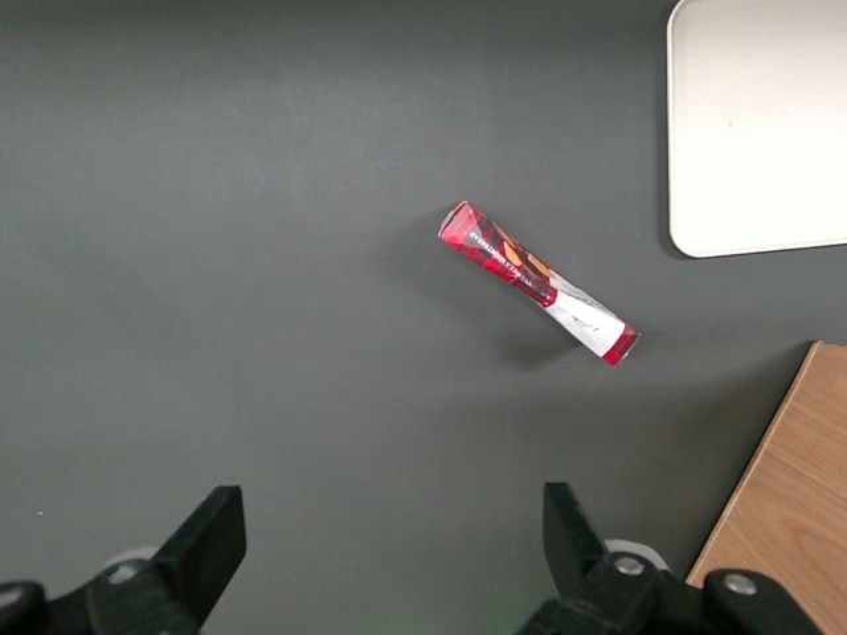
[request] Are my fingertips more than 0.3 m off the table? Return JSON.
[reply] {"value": true}
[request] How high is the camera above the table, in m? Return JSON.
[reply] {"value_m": 0.576}
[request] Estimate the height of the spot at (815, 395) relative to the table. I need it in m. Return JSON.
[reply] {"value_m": 0.041}
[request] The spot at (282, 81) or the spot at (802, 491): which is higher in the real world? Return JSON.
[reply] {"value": "spot at (802, 491)"}
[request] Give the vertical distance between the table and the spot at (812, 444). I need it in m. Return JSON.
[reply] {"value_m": 0.067}
